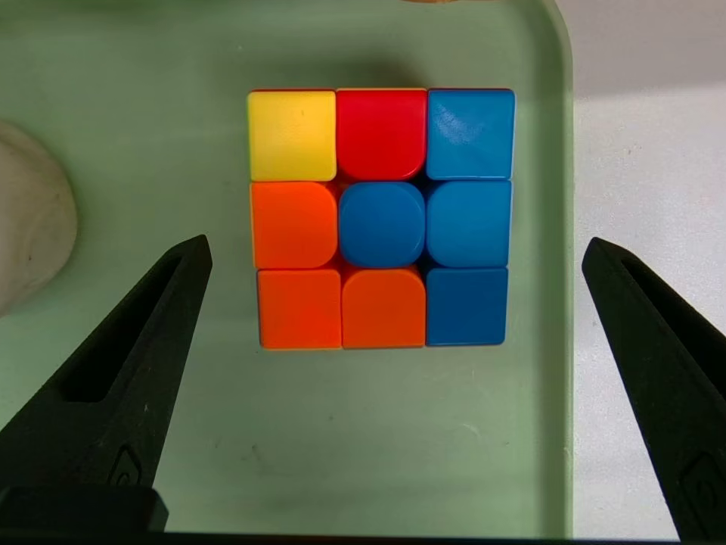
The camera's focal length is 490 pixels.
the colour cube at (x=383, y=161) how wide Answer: 5.5 cm.
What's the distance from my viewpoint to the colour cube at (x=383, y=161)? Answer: 10.2 cm.
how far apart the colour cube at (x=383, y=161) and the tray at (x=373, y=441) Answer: 11.1 cm.
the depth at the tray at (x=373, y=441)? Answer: 17.5 cm.
